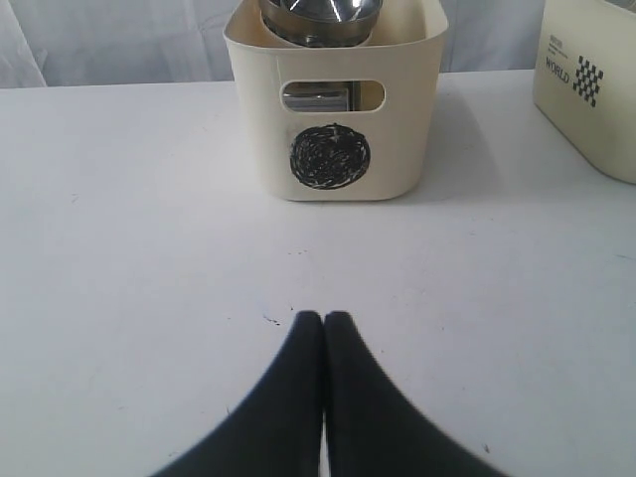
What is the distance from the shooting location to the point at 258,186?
0.472 meters

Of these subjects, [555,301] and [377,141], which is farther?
[377,141]

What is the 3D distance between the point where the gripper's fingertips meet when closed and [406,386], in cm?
18.4

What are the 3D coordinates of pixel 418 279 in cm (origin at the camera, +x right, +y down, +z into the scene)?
(7.5, 4.6, 35.8)

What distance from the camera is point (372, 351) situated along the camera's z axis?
0.998 feet

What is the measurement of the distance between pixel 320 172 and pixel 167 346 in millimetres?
187

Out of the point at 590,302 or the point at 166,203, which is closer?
the point at 590,302

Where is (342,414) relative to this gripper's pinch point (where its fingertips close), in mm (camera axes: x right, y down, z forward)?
(2, -1, -44)

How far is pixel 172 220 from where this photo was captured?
431mm

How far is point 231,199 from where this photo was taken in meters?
0.456

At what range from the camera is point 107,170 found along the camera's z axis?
0.509 metres

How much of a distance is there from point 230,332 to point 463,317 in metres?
0.155

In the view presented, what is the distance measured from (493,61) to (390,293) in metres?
0.526

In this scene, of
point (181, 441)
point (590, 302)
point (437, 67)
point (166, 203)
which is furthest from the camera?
point (166, 203)

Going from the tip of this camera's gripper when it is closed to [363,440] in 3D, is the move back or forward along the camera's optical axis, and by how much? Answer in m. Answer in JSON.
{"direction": "back", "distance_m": 0.053}

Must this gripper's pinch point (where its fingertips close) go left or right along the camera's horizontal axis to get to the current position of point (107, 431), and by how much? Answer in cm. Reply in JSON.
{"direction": "left", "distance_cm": 11.5}

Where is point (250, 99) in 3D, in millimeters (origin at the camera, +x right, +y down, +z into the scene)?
(-52, -92, 387)

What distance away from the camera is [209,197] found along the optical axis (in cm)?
46.1

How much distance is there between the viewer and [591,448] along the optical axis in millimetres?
251

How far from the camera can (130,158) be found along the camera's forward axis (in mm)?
529

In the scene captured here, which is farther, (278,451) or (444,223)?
(444,223)

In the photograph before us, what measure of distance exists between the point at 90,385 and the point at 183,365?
5.3cm

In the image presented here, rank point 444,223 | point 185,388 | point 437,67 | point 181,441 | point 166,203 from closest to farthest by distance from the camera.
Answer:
point 181,441 → point 185,388 → point 437,67 → point 444,223 → point 166,203

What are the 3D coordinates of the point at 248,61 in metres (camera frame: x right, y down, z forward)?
(-0.050, -0.115, 0.362)

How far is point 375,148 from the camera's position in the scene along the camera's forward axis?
40.2cm

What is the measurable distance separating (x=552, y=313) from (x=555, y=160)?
0.708ft
